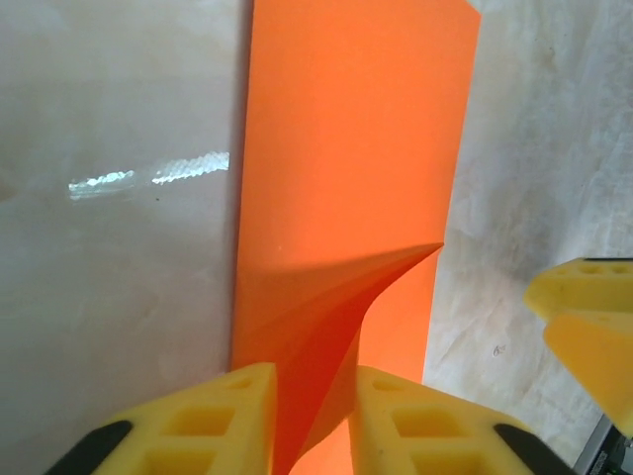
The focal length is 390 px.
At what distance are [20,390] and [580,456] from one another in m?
0.485

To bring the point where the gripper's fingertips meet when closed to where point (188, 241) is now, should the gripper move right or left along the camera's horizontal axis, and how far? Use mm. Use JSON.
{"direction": "left", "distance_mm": 28}

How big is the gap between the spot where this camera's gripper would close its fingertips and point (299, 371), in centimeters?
2.0

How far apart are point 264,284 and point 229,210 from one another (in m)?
0.022

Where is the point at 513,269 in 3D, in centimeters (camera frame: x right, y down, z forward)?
(10.8, 1.5, 20.6)

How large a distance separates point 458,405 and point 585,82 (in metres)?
0.245

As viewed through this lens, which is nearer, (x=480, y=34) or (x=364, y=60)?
(x=364, y=60)

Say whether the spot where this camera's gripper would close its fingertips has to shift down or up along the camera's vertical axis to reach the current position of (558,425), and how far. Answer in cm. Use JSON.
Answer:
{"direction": "down", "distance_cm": 11.4}

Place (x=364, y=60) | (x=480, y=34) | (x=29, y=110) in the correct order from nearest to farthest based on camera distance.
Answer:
(x=29, y=110)
(x=364, y=60)
(x=480, y=34)

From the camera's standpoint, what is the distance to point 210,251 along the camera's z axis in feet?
0.302

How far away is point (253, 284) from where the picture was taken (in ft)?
0.326

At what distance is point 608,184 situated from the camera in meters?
0.296

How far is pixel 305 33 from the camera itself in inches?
3.83

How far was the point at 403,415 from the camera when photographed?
0.071 m

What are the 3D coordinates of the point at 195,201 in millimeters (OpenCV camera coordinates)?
(-26, -9, 88)

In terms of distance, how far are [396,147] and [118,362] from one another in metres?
0.100

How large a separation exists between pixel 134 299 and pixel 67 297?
1.2 cm

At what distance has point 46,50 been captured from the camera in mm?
66

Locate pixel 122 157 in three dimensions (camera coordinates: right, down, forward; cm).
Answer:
(-3.7, -1.6, 7.6)

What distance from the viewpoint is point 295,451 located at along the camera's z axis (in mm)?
115

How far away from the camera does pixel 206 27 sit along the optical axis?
3.26 inches

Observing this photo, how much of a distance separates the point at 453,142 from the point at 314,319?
0.291 feet

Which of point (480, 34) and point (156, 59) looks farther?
point (480, 34)

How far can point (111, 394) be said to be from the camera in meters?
0.082

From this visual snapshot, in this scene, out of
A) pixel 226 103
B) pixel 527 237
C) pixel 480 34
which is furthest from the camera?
pixel 527 237

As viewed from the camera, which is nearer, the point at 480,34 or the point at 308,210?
the point at 308,210

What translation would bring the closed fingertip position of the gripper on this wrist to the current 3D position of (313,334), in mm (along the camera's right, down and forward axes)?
(0, -7, 21)
